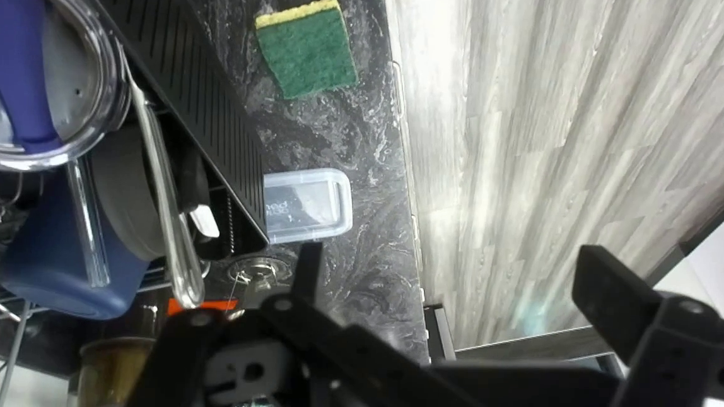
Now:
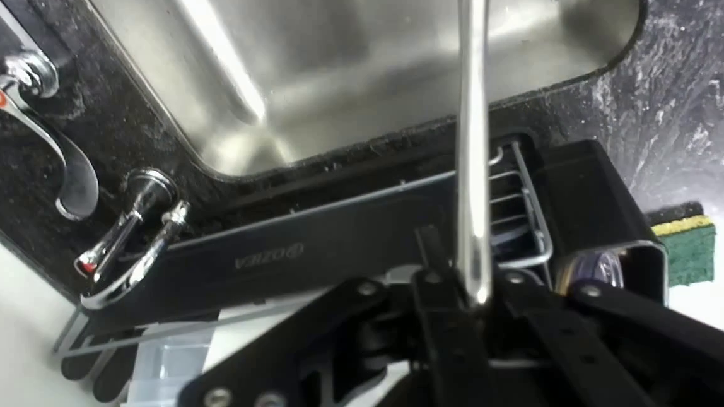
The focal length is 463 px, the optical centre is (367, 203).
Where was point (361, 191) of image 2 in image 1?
out of view
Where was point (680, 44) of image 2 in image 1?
out of view
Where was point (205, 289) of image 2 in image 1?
out of view
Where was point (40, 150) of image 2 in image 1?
out of view
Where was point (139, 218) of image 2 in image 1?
out of view
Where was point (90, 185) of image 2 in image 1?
out of view
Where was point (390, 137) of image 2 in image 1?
out of view
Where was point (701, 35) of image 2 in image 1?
out of view
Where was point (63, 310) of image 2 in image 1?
out of view
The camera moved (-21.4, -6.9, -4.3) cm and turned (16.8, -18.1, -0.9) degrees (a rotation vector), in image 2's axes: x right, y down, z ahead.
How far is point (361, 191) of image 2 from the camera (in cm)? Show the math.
Same point in image 1: out of view, so can't triangulate
Estimated depth: about 39.5 cm
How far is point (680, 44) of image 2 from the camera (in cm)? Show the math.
Same point in image 1: out of view, so can't triangulate
Estimated depth: about 33.3 cm
